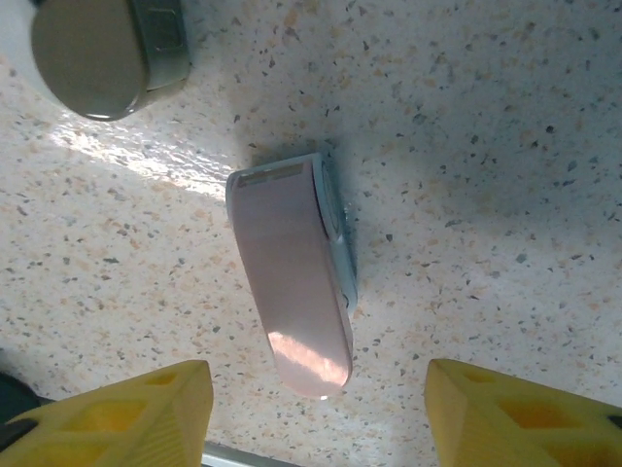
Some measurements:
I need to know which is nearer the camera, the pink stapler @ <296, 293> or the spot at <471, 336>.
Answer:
the pink stapler @ <296, 293>
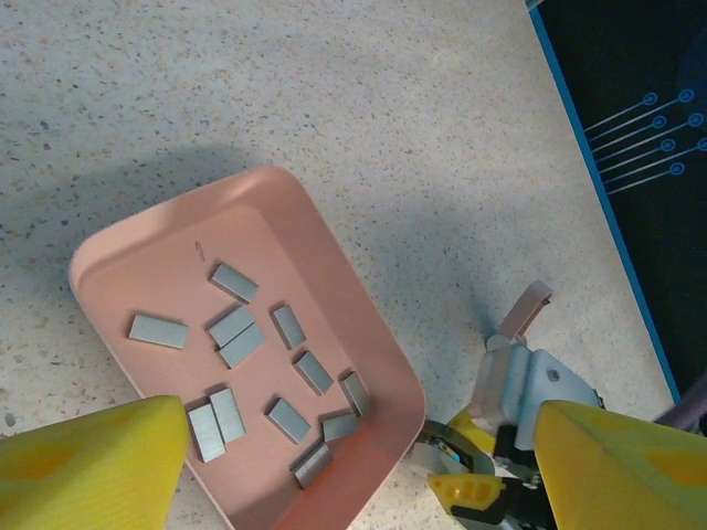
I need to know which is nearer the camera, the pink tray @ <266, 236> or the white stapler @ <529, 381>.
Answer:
the white stapler
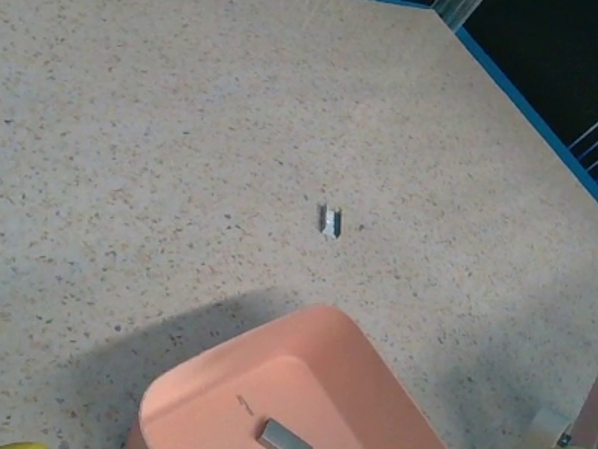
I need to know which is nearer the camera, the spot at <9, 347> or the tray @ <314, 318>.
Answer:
the spot at <9, 347>
